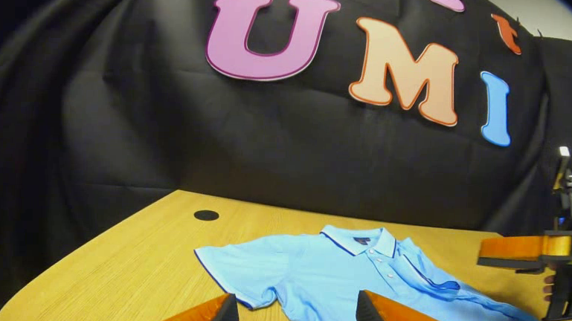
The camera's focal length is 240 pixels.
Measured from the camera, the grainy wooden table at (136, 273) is 0.221 metres away.
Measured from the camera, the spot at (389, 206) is 0.577 metres away.
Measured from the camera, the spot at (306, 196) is 0.582 metres away.
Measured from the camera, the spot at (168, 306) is 0.179 metres away.
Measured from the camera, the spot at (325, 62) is 0.521 metres away.
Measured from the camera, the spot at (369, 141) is 0.549 metres away.
